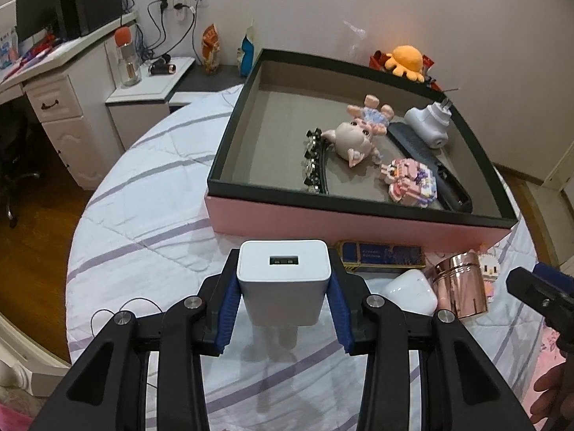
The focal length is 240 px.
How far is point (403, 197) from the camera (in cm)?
20.6
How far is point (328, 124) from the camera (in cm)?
27.9
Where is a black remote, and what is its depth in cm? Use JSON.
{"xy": [432, 163], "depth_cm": 23.8}
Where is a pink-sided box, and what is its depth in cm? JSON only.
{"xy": [350, 224], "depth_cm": 15.9}
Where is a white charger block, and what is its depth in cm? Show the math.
Position in the image: (284, 285)
Edges: (239, 284), (328, 283)
Apparent size = sqrt((328 - 239)^2 + (284 - 283)^2) = 89 px
True size ≈ 3.7 cm
Depth = focal length * true size / apparent size = 240 * 3.7 / 89 = 10.0 cm
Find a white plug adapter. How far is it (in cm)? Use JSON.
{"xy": [429, 123], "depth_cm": 26.1}
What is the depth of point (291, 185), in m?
0.217
